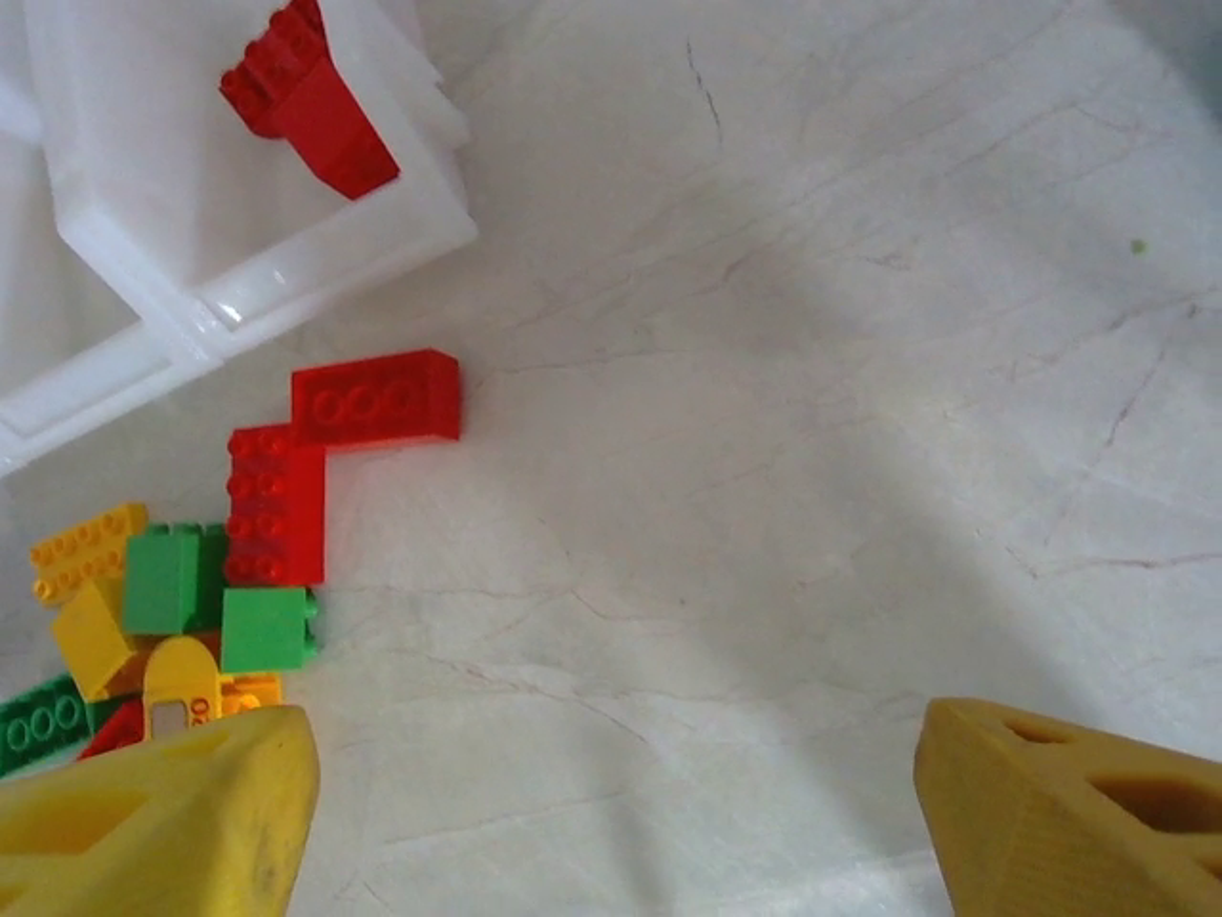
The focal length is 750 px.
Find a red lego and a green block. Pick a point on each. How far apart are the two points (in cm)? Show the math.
Red lego: pixel (401, 400), depth ≈ 27.1 cm
Green block: pixel (176, 564), depth ≈ 28.8 cm
Offset across the image ≈ 11.1 cm
Depth offset = 28.8 - 27.1 = 1.7 cm
Total distance = sqrt(offset across the image^2 + depth offset^2) = sqrt(11.1^2 + 1.7^2) = 11.2 cm
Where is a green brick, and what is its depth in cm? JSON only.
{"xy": [44, 721], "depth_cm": 32.4}
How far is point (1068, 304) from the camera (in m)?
0.216
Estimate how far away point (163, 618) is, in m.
0.288
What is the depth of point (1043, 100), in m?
0.224
